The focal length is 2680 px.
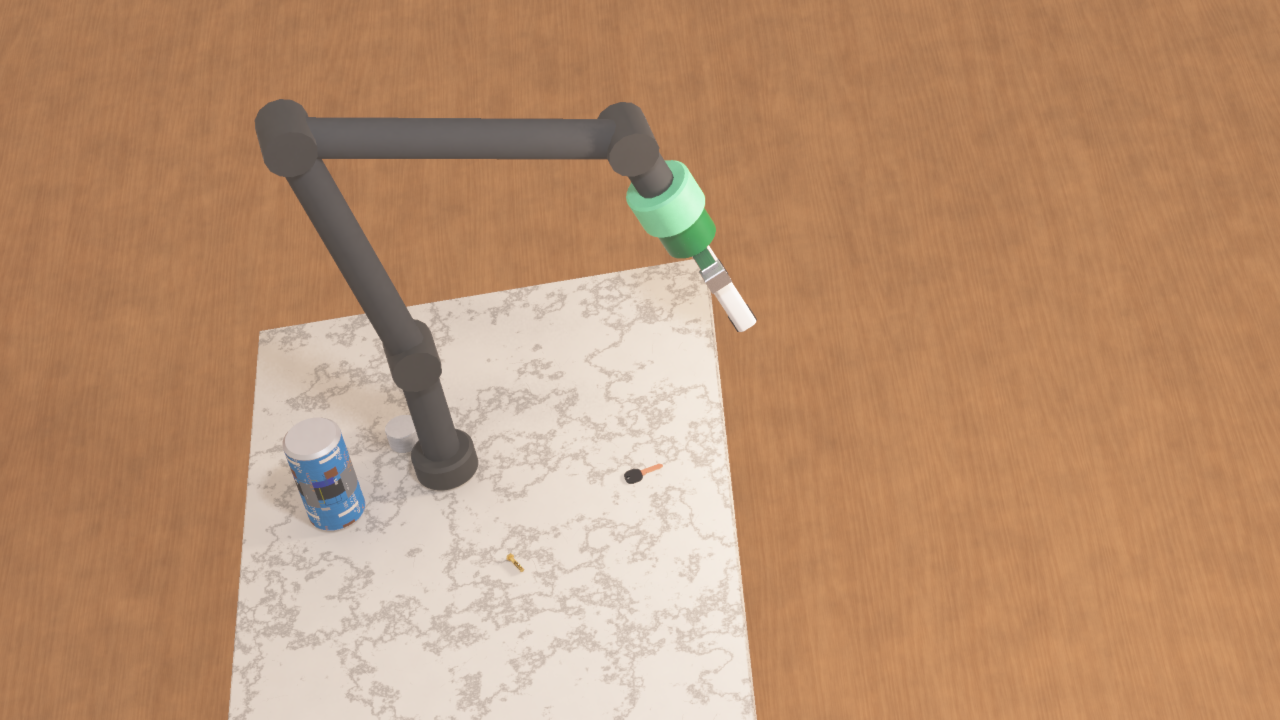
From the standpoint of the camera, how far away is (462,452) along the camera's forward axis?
3016 mm

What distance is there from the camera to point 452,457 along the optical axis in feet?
9.88

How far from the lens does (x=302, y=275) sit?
4561 mm

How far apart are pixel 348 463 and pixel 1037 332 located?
1.51 meters

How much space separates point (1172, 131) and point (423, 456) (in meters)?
1.88

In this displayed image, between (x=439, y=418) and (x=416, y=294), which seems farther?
(x=416, y=294)

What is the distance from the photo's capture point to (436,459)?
118.50 inches

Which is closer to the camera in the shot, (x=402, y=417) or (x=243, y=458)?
(x=402, y=417)

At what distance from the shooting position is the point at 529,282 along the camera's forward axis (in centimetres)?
444.5

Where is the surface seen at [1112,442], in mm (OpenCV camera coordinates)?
(696, 122, 3951)

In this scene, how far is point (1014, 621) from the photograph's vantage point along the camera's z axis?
3.73 meters

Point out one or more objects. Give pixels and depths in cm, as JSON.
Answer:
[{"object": "cylinder", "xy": [401, 434], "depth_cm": 307.0}]

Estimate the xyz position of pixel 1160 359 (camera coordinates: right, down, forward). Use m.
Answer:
(0.788, -0.001, 4.059)

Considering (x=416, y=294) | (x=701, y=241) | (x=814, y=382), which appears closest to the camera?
(x=701, y=241)

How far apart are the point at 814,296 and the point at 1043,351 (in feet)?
1.30

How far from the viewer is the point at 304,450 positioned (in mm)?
2934

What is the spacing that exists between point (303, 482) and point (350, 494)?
2.28 inches

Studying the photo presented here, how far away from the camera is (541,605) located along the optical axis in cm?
287.3
